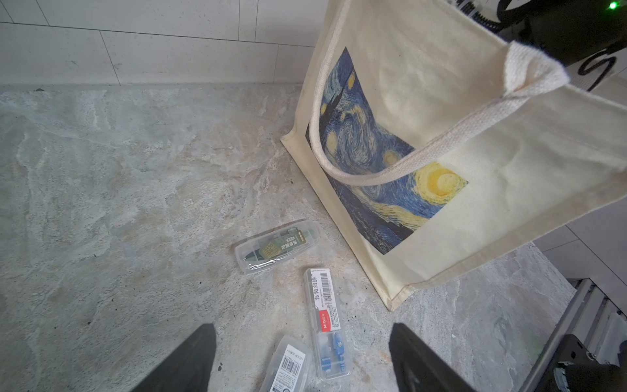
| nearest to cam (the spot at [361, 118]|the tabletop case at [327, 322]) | spot at [361, 118] |
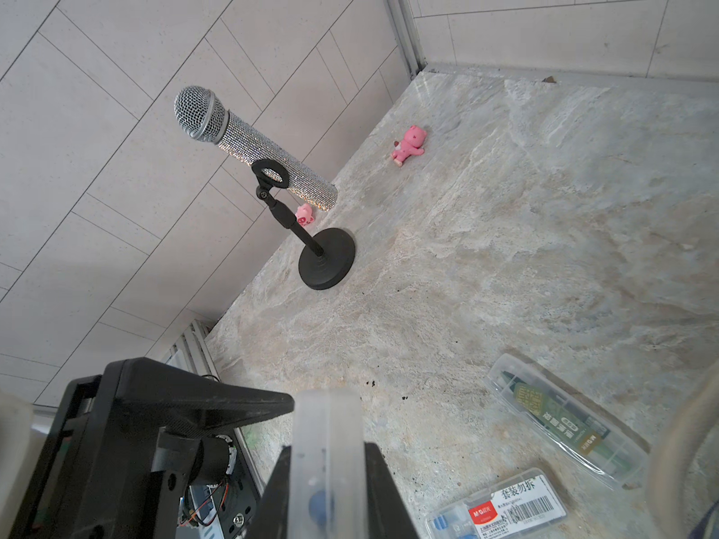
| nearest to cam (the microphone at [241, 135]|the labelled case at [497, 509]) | labelled case |
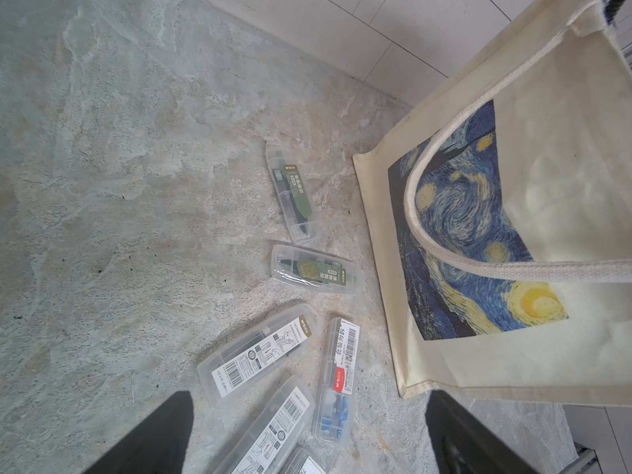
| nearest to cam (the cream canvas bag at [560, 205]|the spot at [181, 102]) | cream canvas bag at [560, 205] |
